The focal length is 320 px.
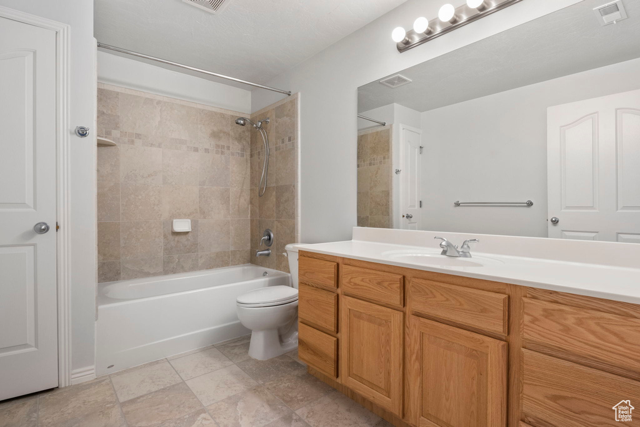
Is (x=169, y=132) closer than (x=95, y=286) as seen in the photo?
No

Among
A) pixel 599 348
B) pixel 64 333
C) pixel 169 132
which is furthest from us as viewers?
pixel 169 132

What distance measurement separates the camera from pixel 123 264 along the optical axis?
2.71 m

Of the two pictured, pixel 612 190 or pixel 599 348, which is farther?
pixel 612 190

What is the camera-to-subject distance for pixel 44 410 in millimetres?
1606

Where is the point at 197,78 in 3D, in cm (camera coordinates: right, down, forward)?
(-119, -131, 309)

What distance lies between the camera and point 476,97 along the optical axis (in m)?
1.65

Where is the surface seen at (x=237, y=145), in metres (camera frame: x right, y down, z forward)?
(-0.88, -0.73, 3.39)

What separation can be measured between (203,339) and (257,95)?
2.40 m

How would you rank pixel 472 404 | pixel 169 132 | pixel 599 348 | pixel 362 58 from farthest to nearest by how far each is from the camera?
pixel 169 132, pixel 362 58, pixel 472 404, pixel 599 348

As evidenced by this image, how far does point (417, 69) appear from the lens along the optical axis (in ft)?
6.16

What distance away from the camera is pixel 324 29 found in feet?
7.41

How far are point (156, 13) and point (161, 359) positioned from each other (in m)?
2.31

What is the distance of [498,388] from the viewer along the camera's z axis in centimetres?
103

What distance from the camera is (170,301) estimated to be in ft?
7.39

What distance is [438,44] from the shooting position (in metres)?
1.79

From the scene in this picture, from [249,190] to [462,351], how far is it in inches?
108

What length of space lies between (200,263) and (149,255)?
1.54 feet

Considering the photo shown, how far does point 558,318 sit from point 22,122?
2.55 meters

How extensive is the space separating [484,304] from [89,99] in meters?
2.29

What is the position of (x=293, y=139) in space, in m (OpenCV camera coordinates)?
(-0.24, -0.66, 2.84)

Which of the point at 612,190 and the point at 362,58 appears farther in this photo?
the point at 362,58

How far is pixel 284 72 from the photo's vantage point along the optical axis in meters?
2.96
